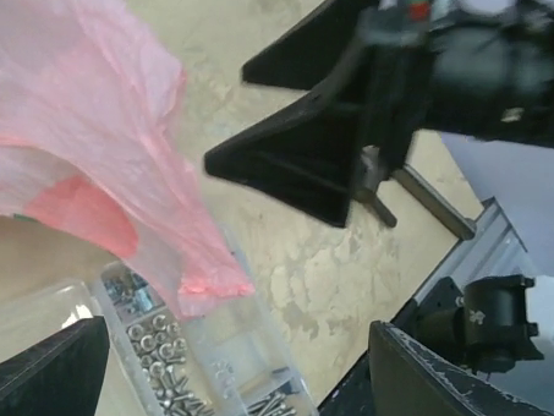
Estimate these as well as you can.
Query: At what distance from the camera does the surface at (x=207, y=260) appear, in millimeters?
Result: 342 mm.
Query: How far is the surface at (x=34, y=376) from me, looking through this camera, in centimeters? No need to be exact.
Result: 10 cm.
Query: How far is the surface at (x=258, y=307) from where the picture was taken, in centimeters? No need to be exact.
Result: 50 cm.
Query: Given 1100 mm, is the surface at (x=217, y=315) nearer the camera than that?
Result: Yep.
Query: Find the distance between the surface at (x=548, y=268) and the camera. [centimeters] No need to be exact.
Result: 80 cm.
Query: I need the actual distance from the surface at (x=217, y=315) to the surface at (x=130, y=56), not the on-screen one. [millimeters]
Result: 247 mm.
